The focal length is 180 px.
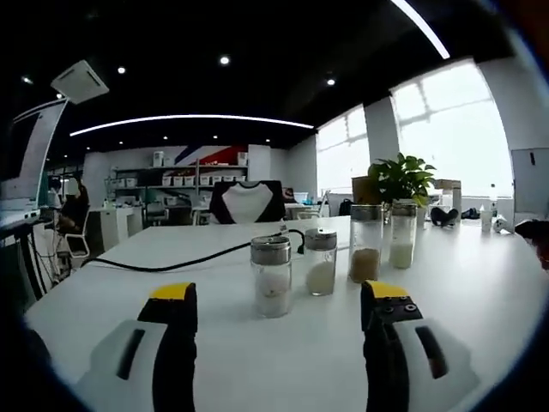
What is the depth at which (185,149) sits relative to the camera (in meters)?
4.548

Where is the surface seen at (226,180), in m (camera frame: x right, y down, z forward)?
(-1.460, -0.669, 4.745)

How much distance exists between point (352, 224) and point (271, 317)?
0.173 meters

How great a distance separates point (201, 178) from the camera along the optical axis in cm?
449.3

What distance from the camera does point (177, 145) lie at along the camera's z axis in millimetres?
4467

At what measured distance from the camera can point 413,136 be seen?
192.0cm

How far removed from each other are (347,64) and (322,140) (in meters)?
2.132

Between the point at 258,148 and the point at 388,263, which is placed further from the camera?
the point at 258,148

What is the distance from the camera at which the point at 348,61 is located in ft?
6.321

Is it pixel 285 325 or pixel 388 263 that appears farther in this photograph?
pixel 388 263

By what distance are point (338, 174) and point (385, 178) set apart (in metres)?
2.905

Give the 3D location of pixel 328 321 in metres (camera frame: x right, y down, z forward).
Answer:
(0.052, 0.126, 0.162)

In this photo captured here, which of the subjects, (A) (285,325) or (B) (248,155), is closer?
(A) (285,325)

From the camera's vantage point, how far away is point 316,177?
4.292 m

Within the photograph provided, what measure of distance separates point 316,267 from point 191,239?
0.468 m

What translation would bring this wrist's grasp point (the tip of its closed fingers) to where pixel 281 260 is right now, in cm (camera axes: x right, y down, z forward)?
(0.4, 0.6, 5.3)

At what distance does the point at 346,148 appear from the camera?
3308 mm

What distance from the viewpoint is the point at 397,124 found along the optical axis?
2108 millimetres

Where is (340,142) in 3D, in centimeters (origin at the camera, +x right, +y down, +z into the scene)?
(127.0, -132.3, 347.2)

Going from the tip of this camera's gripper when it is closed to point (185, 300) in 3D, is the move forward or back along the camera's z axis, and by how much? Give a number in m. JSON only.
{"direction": "back", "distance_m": 0.047}

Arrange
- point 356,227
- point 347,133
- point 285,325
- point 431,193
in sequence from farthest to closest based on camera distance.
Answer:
point 347,133 → point 431,193 → point 356,227 → point 285,325

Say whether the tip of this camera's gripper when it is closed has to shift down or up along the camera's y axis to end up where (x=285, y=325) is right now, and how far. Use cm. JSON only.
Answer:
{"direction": "down", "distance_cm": 7.7}

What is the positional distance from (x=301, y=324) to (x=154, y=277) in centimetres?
25.5

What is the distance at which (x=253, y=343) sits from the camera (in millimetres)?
130

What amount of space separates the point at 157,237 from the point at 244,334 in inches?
22.91

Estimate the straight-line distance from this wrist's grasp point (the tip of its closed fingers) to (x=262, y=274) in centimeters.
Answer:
5.7

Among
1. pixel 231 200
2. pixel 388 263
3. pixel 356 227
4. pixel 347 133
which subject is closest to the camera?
pixel 356 227
